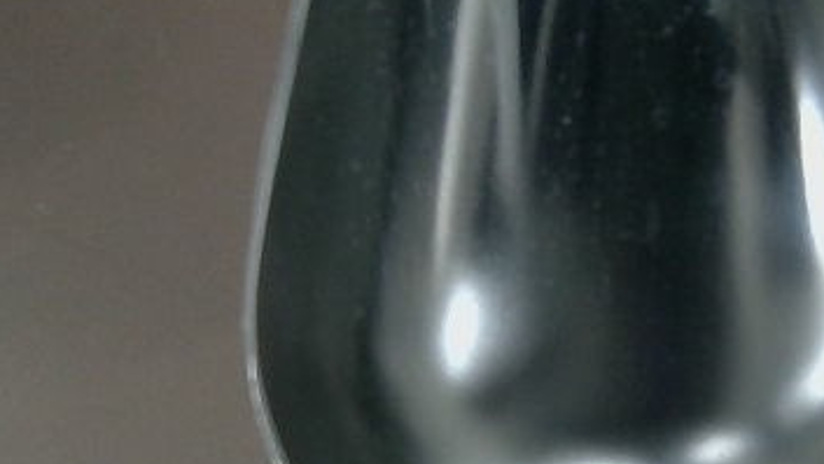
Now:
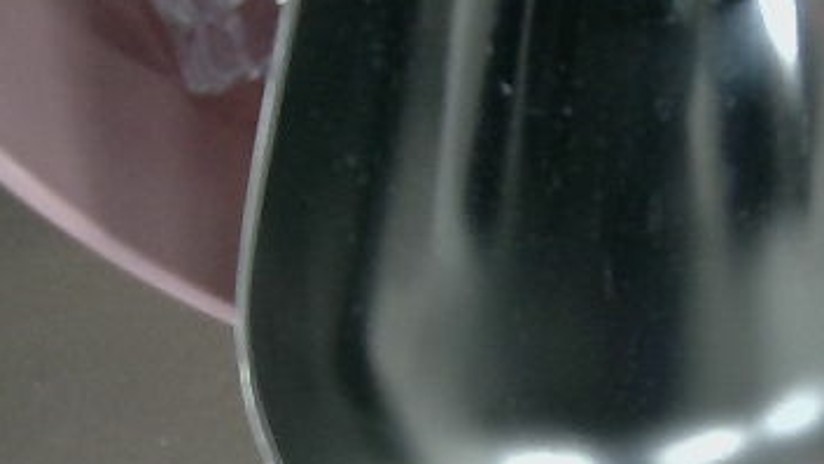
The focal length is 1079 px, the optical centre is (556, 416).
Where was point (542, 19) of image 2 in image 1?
moved
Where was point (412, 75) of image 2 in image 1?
moved
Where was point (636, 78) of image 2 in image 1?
moved
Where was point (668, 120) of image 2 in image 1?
moved
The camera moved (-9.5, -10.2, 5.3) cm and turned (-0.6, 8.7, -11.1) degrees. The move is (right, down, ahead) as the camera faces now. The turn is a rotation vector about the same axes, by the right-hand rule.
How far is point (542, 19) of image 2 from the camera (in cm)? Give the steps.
Same point in image 1: it moved, so can't triangulate
Depth by eye ≈ 12.7 cm
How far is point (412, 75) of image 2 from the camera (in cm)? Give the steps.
Same point in image 1: it moved, so can't triangulate
Depth by eye ≈ 12.5 cm
